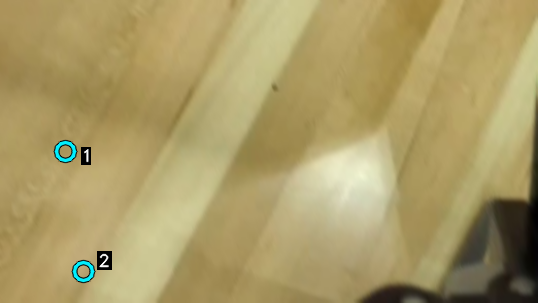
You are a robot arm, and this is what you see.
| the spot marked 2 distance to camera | 290 mm |
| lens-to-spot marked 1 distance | 285 mm |
